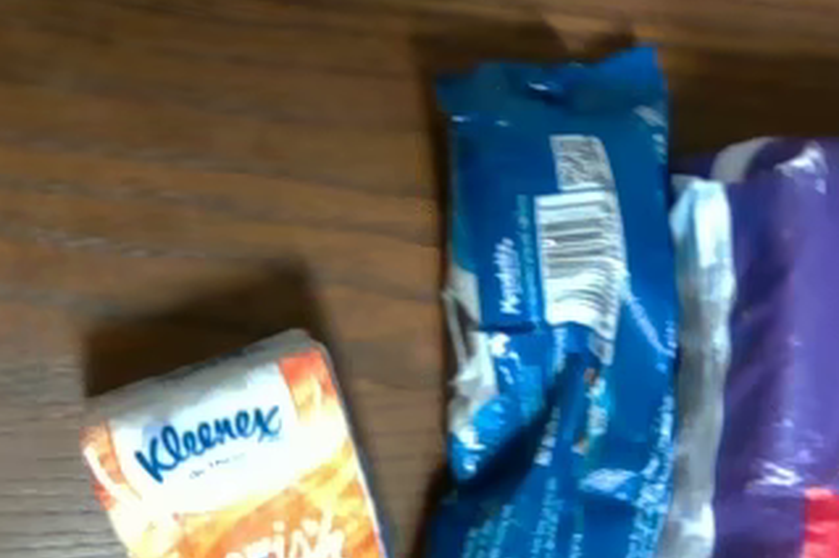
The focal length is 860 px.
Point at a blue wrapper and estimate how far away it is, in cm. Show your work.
Pixel: (561, 261)
Edge pixels: (450, 410), (670, 427)
Span in pixels = sqrt((670 - 450)^2 + (427 - 410)^2) = 221 px
Real span ≈ 4.9 cm
Distance from the camera = focal length * real span / span in pixels = 860 * 4.9 / 221 = 19.1 cm
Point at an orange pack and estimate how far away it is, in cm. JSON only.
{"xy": [222, 456], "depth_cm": 17.1}
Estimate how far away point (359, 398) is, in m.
0.208
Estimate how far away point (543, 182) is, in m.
0.176
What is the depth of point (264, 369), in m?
0.174
